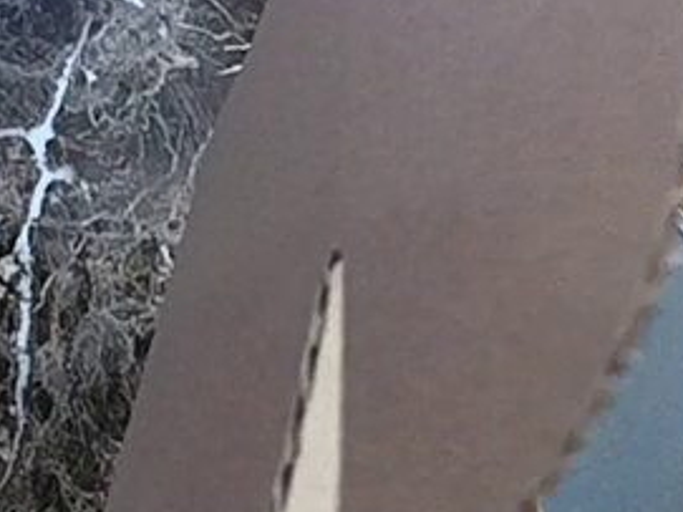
(1) camera to the surface at x=86, y=238 distance pls
Solution: Around 0.425 m.
(2) distance camera the surface at x=94, y=3
Solution: Around 0.511 m.
(3) how far away is the surface at x=13, y=56 from the camera in this shot
Solution: Around 0.463 m.
(4) How far are the surface at x=13, y=56 and the surface at x=117, y=349 from each other?
Solution: Around 0.189 m.
